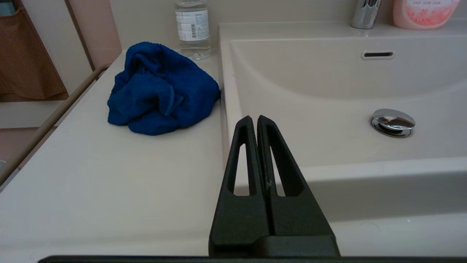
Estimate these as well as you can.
**Question:** If this image were projected onto a see-through screen, is the pink soap dispenser at (419,15) on the right or left for viewers behind the screen?
**Answer:** Left

**Question:** Starting from the middle of the photo, should the arm slide right or left to touch the sink basin at (315,73)?
**Answer:** Right

